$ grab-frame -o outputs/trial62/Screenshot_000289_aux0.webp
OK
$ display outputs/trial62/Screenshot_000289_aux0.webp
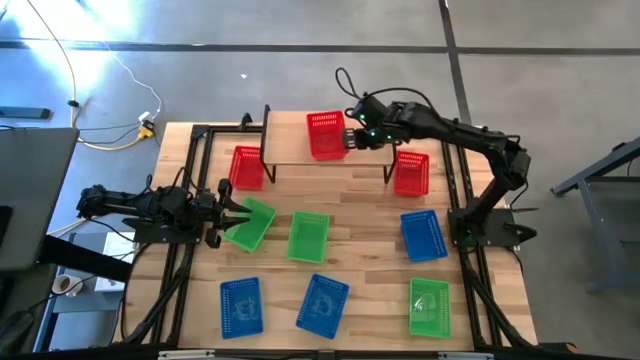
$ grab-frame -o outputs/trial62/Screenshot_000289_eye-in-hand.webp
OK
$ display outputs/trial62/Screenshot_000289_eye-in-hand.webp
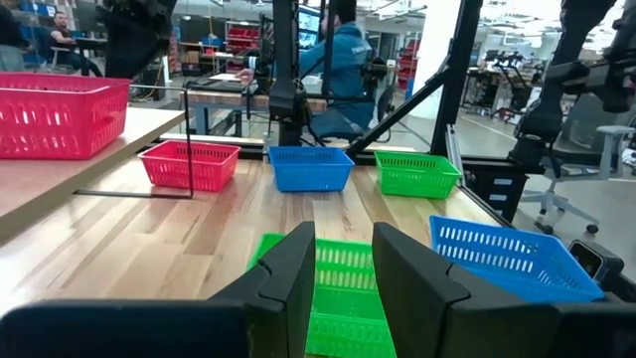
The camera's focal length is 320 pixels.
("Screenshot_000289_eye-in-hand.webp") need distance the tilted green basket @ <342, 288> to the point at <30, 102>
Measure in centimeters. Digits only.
33

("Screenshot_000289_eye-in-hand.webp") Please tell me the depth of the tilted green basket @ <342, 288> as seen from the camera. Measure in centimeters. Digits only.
37

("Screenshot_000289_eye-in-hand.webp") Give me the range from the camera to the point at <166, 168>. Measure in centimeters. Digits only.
56

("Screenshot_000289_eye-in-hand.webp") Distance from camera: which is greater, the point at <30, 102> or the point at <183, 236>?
point at <183, 236>

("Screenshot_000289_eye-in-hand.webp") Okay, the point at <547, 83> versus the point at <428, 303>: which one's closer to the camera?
point at <428, 303>

